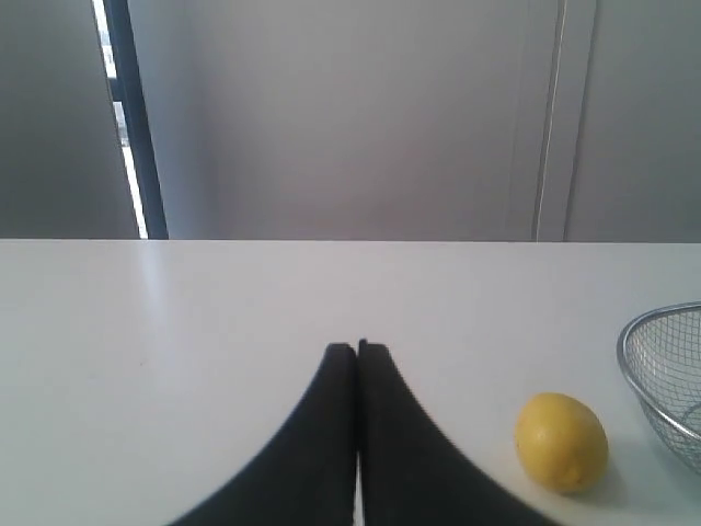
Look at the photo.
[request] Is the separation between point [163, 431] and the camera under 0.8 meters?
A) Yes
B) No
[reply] A) Yes
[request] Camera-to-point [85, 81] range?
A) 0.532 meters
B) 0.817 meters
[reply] B) 0.817 meters
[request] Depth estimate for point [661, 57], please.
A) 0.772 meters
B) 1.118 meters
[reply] A) 0.772 meters
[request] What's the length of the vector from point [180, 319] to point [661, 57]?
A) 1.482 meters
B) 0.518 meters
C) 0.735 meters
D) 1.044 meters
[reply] C) 0.735 meters
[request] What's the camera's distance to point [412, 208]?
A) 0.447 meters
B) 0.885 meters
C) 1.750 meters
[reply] B) 0.885 meters
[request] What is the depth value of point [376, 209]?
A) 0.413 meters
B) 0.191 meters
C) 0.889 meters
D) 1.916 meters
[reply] C) 0.889 meters
